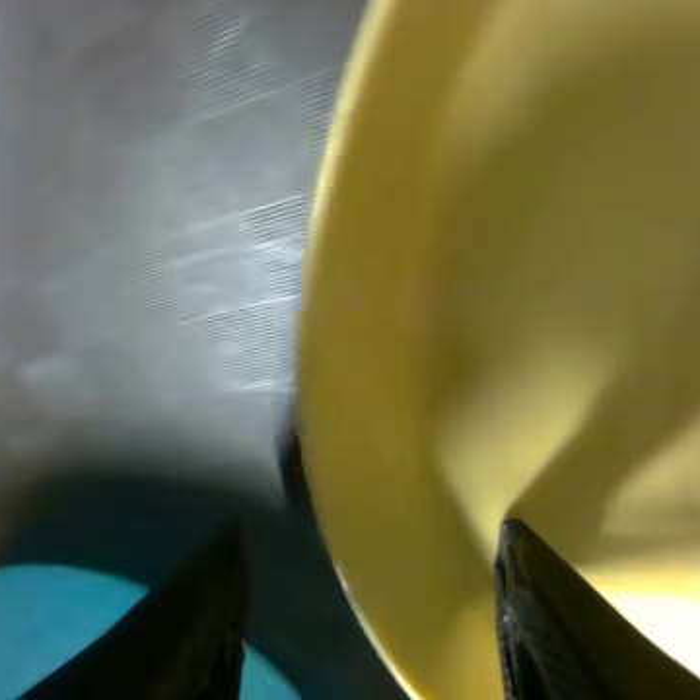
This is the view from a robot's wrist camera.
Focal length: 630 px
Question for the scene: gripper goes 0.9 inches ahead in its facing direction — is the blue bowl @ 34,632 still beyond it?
no
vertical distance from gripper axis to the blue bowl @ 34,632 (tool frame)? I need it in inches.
down 0.9 inches
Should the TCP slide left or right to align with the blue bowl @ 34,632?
left
